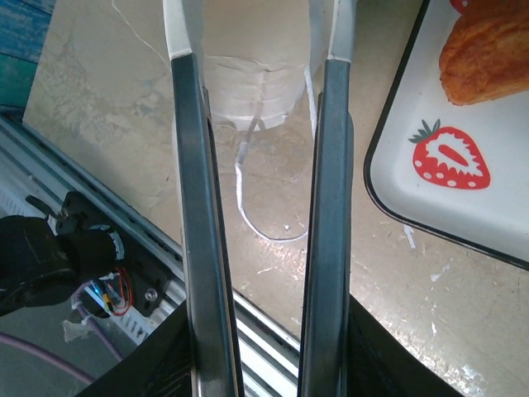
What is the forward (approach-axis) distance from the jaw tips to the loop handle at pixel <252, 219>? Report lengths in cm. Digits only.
22.0
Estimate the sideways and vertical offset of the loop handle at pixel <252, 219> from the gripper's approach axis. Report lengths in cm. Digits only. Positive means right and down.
[-1.7, 10.5]
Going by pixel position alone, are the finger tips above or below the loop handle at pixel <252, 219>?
below
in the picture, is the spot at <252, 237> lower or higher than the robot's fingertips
higher
